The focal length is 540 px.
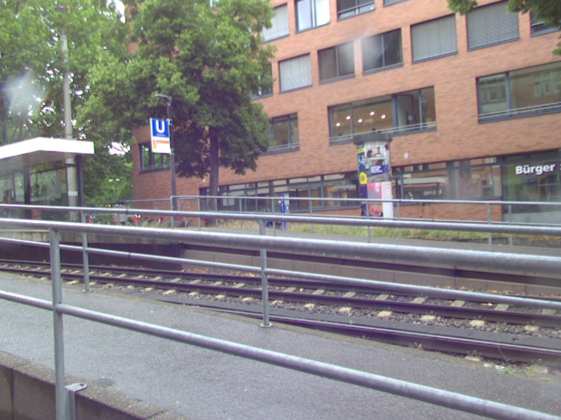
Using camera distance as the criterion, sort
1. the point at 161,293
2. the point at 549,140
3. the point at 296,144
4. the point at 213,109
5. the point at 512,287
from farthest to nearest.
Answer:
the point at 296,144
the point at 549,140
the point at 213,109
the point at 161,293
the point at 512,287

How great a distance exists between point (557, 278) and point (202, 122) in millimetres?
14812

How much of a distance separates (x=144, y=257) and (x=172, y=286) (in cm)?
490

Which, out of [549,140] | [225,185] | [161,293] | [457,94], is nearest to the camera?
[161,293]

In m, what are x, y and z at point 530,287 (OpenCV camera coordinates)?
(4.30, 1.33, 9.92)

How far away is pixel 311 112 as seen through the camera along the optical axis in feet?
104

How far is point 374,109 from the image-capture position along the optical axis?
3251 centimetres

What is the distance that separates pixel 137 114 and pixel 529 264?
17183mm

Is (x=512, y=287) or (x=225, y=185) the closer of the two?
(x=512, y=287)

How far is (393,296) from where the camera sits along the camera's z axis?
33.1 ft

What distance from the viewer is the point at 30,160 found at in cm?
1928

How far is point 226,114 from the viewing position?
22343mm

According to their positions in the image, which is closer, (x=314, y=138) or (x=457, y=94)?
(x=457, y=94)

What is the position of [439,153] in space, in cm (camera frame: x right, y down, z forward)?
(780, -270, 2798)

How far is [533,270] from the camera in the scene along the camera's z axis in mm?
9878

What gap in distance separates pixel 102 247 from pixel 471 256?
11086 mm

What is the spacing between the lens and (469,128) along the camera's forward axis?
2719cm

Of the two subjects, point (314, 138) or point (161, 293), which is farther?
point (314, 138)

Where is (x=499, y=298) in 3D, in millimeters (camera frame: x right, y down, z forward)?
(3528, 1395, 9217)

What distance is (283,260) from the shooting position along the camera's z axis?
42.0 ft

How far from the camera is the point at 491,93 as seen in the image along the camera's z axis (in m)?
30.4

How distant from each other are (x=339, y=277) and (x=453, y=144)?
58.3 feet

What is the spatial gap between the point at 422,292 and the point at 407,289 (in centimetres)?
30
